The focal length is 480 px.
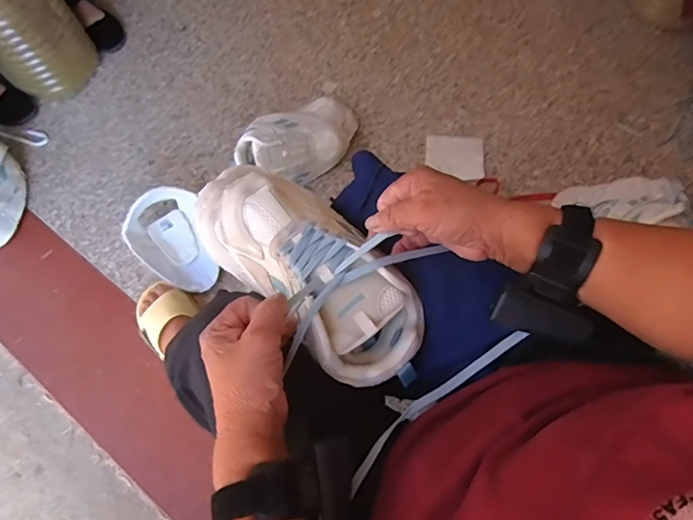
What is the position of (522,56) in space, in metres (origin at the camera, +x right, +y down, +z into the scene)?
(0.408, -0.471, 1.101)

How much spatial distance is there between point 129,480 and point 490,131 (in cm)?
95.3

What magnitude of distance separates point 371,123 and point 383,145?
0.069 m

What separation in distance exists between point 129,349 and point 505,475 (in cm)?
77.8

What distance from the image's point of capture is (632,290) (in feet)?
1.039

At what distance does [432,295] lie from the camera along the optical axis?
0.425 meters

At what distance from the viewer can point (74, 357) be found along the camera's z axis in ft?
2.907

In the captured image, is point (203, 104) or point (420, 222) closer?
point (420, 222)

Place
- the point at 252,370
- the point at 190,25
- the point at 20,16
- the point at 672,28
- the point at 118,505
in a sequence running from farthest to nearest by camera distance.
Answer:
the point at 190,25 > the point at 672,28 > the point at 20,16 > the point at 118,505 > the point at 252,370

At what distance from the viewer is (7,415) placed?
865mm

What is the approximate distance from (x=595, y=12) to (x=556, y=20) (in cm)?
9.0

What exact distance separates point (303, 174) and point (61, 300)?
1.762 ft

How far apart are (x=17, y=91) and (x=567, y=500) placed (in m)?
1.286

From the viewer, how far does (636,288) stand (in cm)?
31.4

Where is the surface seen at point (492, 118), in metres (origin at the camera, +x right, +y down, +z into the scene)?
(0.314, -0.305, 1.026)

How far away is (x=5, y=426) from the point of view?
2.815 ft

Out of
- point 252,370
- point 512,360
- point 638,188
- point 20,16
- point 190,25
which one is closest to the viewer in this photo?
point 252,370

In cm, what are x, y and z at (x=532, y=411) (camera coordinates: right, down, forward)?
(12.2, 10.0, 31.3)

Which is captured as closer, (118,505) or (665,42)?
(118,505)

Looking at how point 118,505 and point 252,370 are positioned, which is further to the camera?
point 118,505

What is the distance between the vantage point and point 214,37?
1.171 metres

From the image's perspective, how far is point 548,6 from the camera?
45.07 inches

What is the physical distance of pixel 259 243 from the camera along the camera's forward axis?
0.438 metres
